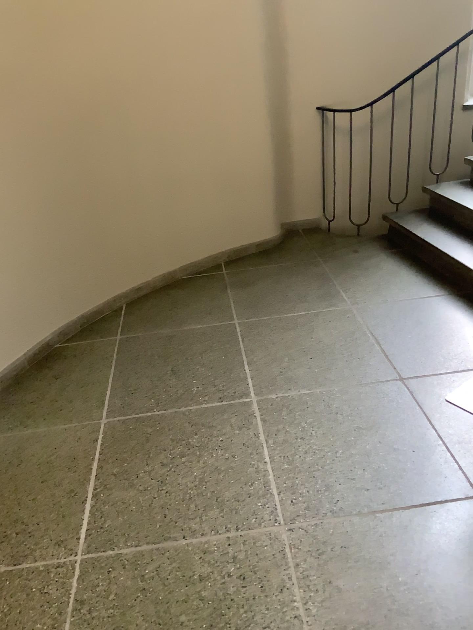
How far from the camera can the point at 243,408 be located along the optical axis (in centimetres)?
231

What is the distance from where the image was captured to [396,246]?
12.4 feet

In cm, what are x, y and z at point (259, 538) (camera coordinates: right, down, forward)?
(8, 75, 170)

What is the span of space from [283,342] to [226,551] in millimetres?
1273

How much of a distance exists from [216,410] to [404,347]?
1009mm

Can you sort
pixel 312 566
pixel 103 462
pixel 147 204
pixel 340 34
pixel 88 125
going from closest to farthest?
pixel 312 566 → pixel 103 462 → pixel 88 125 → pixel 147 204 → pixel 340 34

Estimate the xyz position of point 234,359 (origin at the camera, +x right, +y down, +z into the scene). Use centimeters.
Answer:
(-1, 26, 265)

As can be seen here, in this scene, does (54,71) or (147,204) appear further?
(147,204)

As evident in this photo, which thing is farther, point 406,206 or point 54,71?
point 406,206

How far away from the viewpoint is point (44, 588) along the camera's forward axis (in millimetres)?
1618

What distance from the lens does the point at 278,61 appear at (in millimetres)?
3668

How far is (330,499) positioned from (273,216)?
2.63 m

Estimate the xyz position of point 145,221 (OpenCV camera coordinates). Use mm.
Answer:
(-573, -552, 3328)

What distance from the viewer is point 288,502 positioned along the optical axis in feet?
5.97

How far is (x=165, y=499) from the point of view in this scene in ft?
6.17

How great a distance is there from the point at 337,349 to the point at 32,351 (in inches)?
63.1

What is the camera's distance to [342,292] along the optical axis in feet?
10.5

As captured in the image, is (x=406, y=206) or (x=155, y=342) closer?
(x=155, y=342)

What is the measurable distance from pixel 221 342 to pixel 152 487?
40.4 inches

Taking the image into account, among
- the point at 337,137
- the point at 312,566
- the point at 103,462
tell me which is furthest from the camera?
the point at 337,137

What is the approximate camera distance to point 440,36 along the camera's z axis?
374 centimetres

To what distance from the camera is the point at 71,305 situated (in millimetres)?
3021

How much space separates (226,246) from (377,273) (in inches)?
42.8
